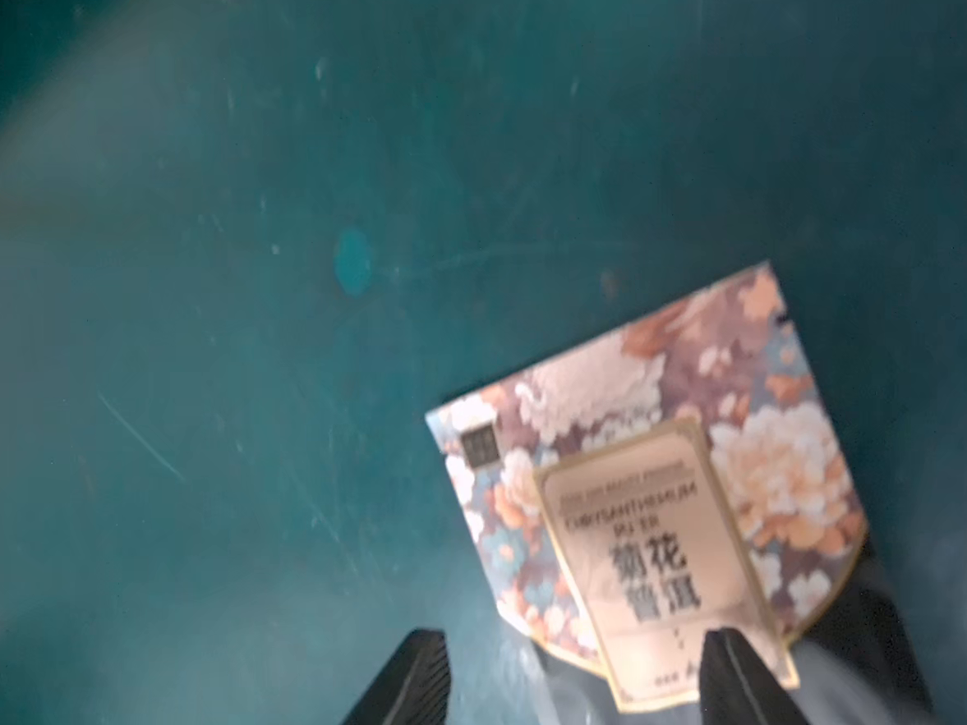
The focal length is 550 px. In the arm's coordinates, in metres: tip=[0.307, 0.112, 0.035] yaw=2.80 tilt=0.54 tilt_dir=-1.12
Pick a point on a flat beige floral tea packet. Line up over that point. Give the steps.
Flat beige floral tea packet: pixel (650, 487)
Going straight down, the gripper lands at: (605, 596)
Gap right in the picture: about 0.009 m
Gap up in the picture: about 0.025 m
Picture right, in the arm's axes = (cos(yaw), sin(yaw)) = (cos(2.80), sin(2.80)) = (-0.942, 0.335)
Picture up, in the arm's axes = (-sin(yaw), cos(yaw)) = (-0.335, -0.942)
Move = gap right * picture right + gap up * picture up = 0.009 * (-0.942, 0.335) + 0.025 * (-0.335, -0.942) = (-0.017, -0.021) m
Goal = tip + move = (0.307, 0.112) + (-0.017, -0.021) = (0.290, 0.091) m
Length of the move = sqrt((-0.017)^2 + (-0.021)^2) = 0.027 m
Lined up already (within 0.02 m)? 0.027 >= 0.02, so no
